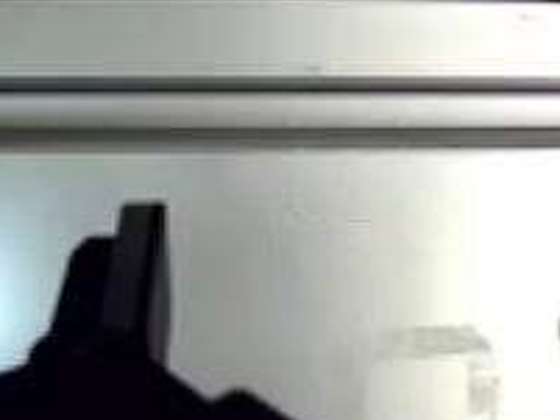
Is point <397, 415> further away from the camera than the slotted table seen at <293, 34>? yes
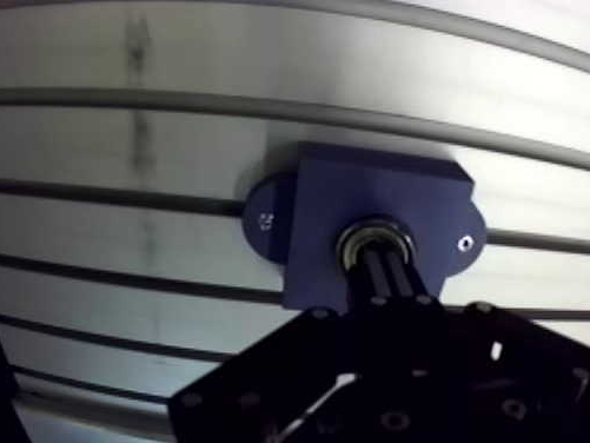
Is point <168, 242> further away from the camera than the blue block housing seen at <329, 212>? yes
